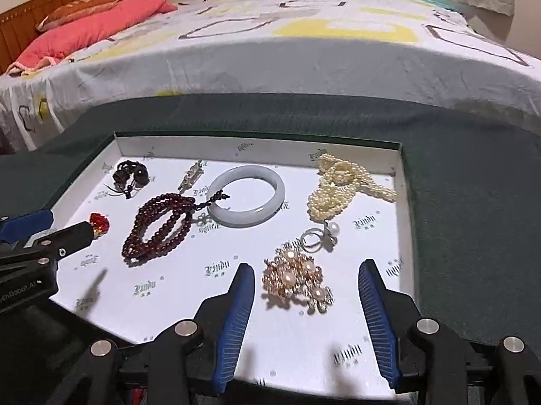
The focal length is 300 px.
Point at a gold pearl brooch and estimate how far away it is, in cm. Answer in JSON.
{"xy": [300, 282], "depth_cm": 19.2}
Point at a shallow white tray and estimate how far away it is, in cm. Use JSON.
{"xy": [405, 211], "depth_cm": 21.5}
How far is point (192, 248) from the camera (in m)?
0.22
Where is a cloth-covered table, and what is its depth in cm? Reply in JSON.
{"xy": [521, 240], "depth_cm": 21.7}
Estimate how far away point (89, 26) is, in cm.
87.4
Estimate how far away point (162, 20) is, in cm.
97.6
